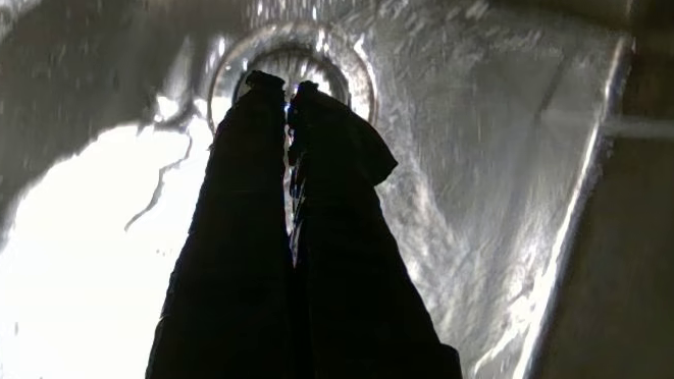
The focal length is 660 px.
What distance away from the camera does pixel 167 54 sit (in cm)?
42.4

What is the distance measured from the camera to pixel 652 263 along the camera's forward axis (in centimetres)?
46.2

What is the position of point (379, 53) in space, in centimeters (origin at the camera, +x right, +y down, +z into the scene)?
(2.7, -9.4, 46.6)

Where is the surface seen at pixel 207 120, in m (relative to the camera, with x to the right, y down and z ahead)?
(-0.089, -0.047, 0.445)

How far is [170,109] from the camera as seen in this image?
1.425ft

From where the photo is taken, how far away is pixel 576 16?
483 mm

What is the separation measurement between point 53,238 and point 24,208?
0.029 m

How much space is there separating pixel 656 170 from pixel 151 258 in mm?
336

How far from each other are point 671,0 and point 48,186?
397 millimetres

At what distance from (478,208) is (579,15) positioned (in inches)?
5.87

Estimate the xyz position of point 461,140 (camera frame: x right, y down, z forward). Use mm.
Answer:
(86, -36, 500)

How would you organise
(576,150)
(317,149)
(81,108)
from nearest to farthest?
(317,149)
(81,108)
(576,150)

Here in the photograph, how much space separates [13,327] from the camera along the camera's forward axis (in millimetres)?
437

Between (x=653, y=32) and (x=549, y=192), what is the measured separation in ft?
0.420

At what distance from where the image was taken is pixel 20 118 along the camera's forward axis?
401 millimetres

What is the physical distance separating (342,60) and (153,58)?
12.8cm

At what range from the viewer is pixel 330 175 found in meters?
0.111

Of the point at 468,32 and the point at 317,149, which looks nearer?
the point at 317,149

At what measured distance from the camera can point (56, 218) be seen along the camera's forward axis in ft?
1.403

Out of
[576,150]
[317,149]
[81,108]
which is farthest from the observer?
[576,150]

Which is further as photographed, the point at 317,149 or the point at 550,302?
the point at 550,302

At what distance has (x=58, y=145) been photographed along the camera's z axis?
0.414 m

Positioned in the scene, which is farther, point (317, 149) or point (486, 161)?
point (486, 161)
